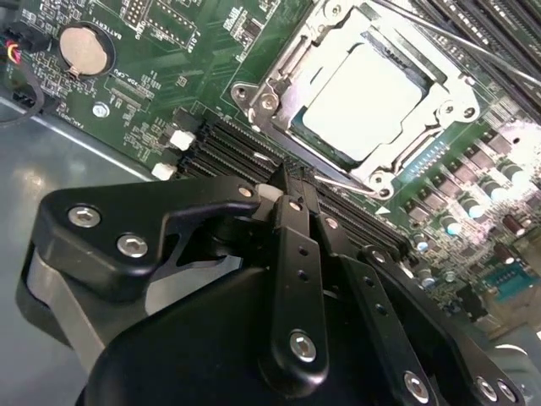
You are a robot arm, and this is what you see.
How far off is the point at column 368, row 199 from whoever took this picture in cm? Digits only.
18.8
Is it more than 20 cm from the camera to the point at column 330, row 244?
no
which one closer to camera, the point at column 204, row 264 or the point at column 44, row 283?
point at column 44, row 283
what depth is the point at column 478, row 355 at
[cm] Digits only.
8.8
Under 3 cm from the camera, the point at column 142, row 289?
no
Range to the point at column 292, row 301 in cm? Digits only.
7.2
